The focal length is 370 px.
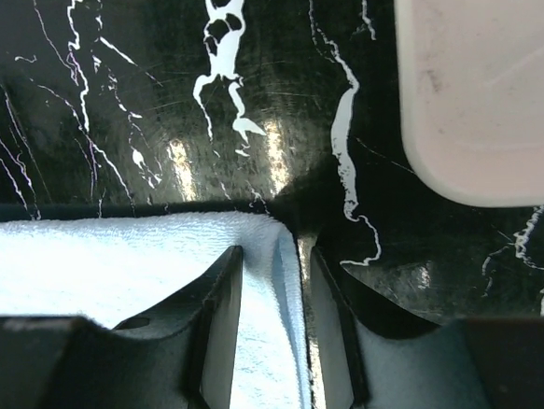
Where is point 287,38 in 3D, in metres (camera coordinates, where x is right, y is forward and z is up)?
(0.005, 0.122, 0.055)

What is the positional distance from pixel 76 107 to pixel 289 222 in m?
0.110

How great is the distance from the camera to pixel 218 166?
15.2 cm

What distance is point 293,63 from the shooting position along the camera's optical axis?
0.125 m

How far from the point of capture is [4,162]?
0.656 ft

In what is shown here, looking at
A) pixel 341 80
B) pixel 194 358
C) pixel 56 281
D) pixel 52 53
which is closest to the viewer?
pixel 194 358

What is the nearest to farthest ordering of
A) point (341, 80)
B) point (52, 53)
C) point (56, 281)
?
1. point (341, 80)
2. point (52, 53)
3. point (56, 281)

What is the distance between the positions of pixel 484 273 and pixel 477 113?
0.229 feet

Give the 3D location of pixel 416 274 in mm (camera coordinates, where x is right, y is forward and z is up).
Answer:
(56, 139, -27)

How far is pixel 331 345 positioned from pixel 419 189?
0.064 m

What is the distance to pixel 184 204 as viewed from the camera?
0.166 meters

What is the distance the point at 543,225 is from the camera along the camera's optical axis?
116 mm

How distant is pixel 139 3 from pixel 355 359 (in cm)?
14.0

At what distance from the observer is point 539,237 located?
118mm

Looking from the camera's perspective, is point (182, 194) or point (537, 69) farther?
point (182, 194)

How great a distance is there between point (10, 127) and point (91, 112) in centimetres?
5.7

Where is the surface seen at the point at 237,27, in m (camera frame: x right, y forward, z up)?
(-0.012, 0.127, 0.061)

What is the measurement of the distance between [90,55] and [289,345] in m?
0.154

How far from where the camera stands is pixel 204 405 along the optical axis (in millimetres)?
75

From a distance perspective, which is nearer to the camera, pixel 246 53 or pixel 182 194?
pixel 246 53

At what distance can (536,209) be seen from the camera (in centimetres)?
11.5

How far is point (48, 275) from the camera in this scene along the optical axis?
0.697ft

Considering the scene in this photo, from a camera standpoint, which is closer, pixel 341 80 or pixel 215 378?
pixel 215 378
